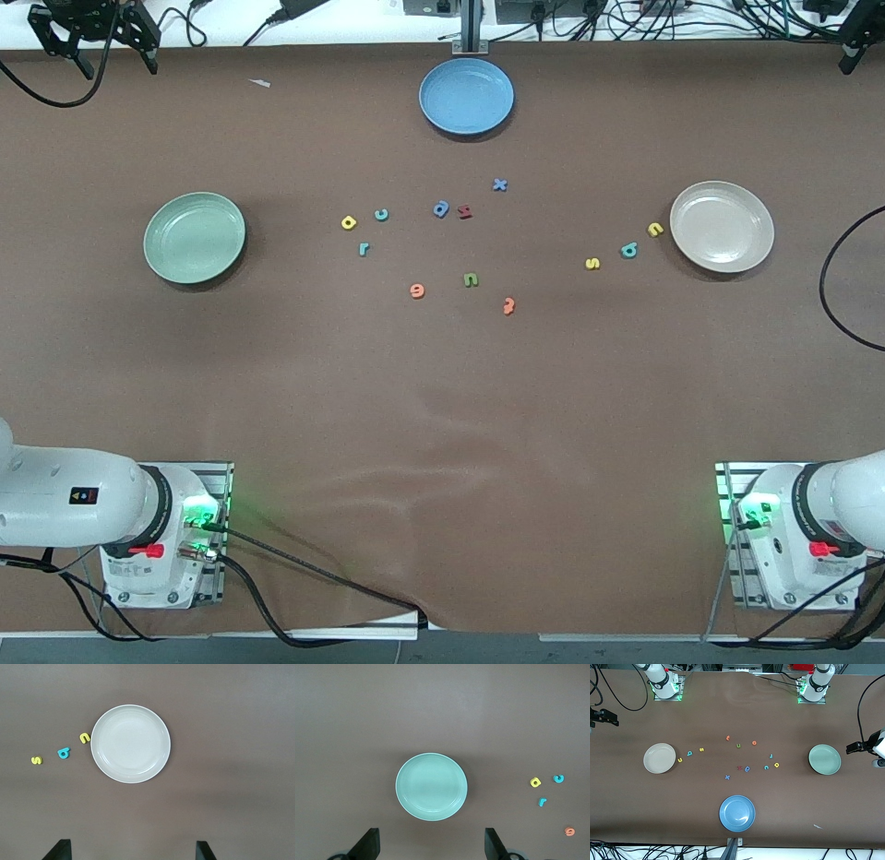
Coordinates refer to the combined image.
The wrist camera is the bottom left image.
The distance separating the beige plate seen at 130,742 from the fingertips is 41 centimetres.
